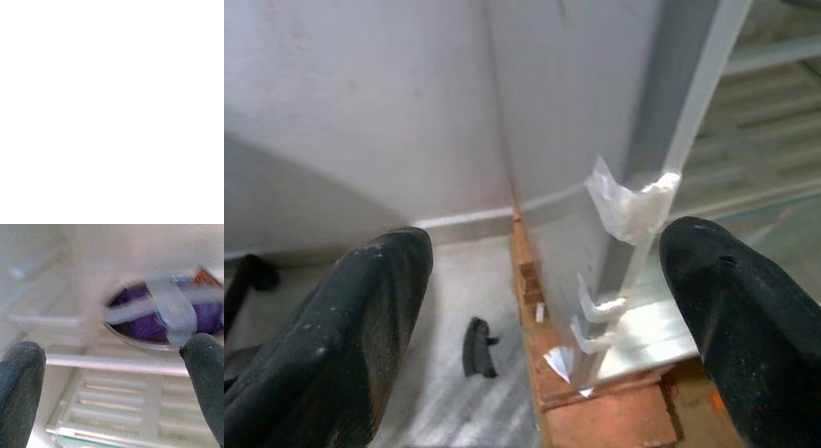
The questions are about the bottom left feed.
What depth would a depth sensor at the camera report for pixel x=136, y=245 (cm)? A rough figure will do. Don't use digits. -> Thirty-nine centimetres
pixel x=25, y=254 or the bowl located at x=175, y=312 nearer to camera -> The bowl located at x=175, y=312
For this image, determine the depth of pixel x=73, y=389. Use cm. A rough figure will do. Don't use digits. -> Forty-two centimetres
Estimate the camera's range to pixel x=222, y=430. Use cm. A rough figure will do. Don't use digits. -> Seven centimetres
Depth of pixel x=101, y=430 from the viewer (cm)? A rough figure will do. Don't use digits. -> Thirty-five centimetres
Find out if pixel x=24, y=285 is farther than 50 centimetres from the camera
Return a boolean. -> False
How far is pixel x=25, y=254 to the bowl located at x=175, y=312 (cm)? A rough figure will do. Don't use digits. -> Twenty-four centimetres
